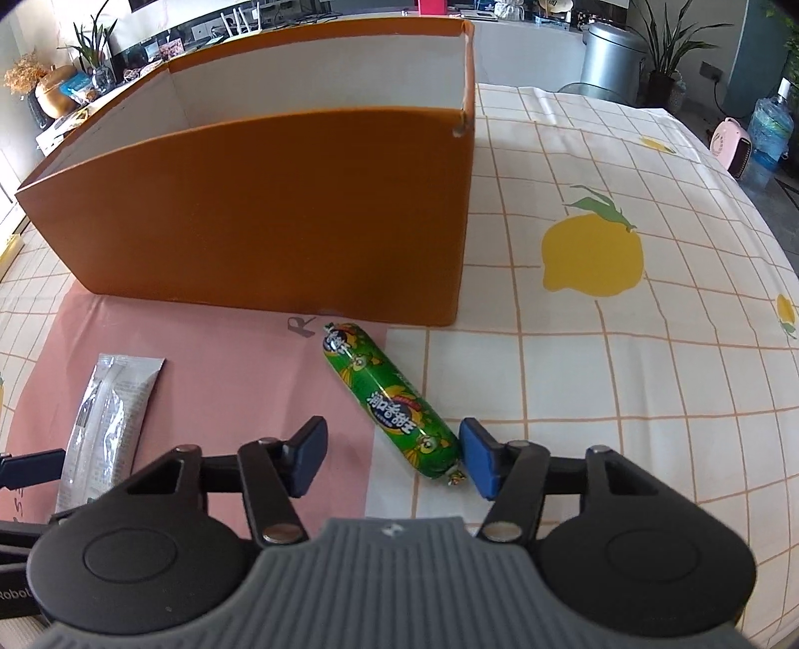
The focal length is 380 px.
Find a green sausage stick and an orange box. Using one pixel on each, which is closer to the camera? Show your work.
Green sausage stick: at (417, 431), depth ≈ 14.6 cm
Orange box: at (295, 169), depth ≈ 12.4 cm
Comparison: 12.4 < 14.6
Closer to the camera: orange box
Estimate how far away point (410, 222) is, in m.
0.14
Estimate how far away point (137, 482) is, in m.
0.07
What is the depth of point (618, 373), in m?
0.17
